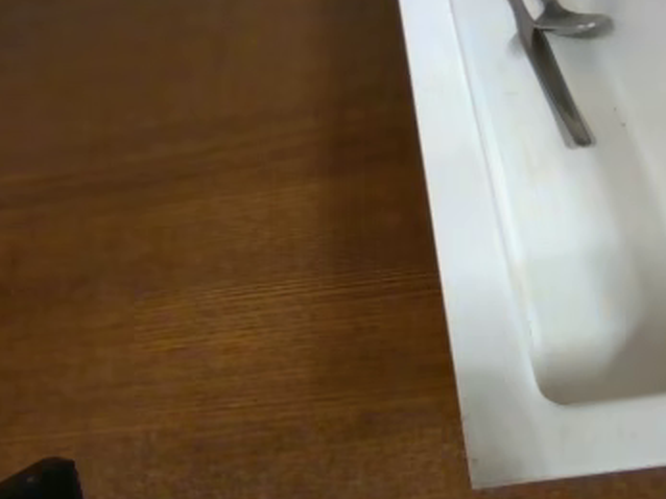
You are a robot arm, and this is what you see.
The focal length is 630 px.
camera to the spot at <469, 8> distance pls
11.2 in.

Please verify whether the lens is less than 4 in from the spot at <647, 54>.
Nope.

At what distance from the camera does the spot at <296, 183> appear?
9.9 in.

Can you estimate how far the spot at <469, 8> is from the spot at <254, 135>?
4.5 in.

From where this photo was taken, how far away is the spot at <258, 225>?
9.6 in.

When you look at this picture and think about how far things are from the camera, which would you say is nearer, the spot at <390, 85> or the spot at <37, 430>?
The spot at <37, 430>.

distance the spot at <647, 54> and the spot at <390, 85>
4.0 in.

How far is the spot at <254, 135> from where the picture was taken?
10.7 in.

